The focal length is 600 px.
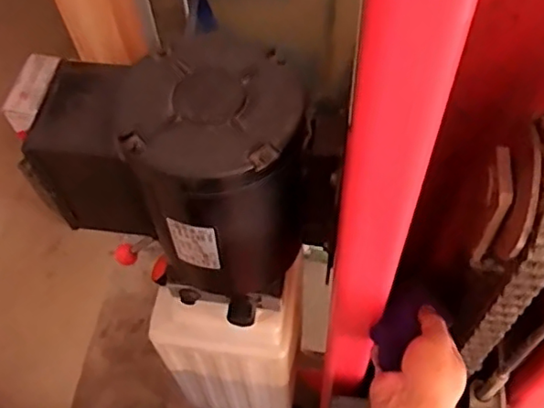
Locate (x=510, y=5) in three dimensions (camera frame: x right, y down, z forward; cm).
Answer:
(18.8, -15.6, 47.1)

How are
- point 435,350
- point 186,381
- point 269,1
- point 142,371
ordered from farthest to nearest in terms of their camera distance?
point 142,371 > point 269,1 > point 186,381 > point 435,350

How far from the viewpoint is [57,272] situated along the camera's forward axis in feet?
5.423

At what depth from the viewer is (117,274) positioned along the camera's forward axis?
5.347 feet

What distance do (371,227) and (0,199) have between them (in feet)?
5.268

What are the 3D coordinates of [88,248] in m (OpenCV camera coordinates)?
(-0.519, 0.125, 1.686)

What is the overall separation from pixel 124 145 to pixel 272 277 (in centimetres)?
22.5

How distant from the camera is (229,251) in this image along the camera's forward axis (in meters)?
0.561

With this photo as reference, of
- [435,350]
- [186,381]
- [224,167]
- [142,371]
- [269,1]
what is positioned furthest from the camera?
[142,371]

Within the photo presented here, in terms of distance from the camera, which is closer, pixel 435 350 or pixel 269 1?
pixel 435 350

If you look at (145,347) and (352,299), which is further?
(145,347)

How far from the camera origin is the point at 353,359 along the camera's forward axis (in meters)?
0.715

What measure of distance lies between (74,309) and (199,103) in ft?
4.199

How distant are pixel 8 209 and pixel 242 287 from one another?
4.490ft

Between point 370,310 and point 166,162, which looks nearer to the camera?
point 166,162

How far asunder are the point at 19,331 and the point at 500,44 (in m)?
1.454

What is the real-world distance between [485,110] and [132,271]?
4.124ft

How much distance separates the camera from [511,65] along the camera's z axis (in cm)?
51.4

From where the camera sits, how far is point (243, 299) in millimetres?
641

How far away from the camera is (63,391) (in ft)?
5.053

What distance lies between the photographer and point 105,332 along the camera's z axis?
5.227 feet

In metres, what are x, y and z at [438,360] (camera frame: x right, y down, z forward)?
(0.141, 0.133, 0.506)

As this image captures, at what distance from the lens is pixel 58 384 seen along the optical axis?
5.056 feet
